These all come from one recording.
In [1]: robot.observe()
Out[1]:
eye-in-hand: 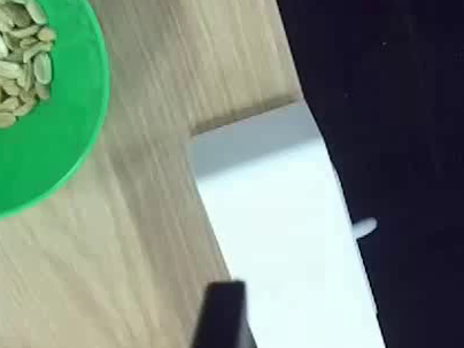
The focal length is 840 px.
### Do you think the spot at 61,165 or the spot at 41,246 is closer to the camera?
The spot at 61,165 is closer to the camera.

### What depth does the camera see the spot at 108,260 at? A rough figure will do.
0.54 meters or so.

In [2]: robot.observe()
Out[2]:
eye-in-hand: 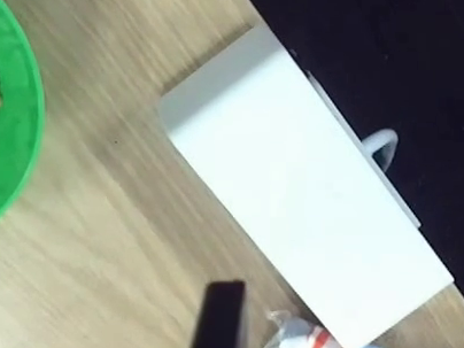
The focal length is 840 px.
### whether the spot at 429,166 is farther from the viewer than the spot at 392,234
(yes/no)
yes

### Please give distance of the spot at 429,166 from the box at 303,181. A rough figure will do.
roughly 0.91 meters

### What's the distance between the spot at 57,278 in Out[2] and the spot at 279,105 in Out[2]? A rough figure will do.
Looks like 0.18 meters.

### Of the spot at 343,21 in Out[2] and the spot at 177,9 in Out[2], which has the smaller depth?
Looks like the spot at 177,9 in Out[2].

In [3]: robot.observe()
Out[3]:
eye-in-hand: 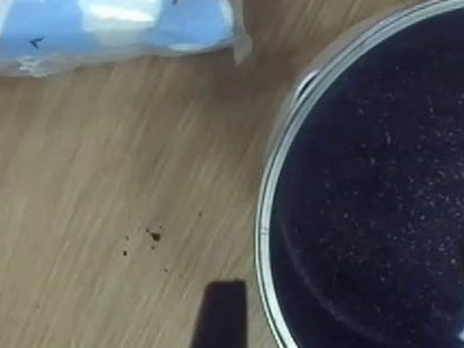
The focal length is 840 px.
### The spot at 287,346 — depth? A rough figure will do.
0.28 meters.

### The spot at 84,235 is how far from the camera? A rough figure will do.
0.37 meters, roughly.

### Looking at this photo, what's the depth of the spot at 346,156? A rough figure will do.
About 0.27 meters.

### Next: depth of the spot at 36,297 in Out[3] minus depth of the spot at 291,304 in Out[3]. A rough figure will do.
It's 0.09 meters deeper.

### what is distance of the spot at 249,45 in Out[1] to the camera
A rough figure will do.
Its depth is about 0.50 meters.

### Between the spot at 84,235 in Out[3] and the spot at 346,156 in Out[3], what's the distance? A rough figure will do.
My estimate is 0.14 meters.

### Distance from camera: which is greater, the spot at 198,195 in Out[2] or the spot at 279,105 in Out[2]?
The spot at 198,195 in Out[2] lies farther out.

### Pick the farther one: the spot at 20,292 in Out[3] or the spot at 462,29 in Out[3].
I think the spot at 20,292 in Out[3].

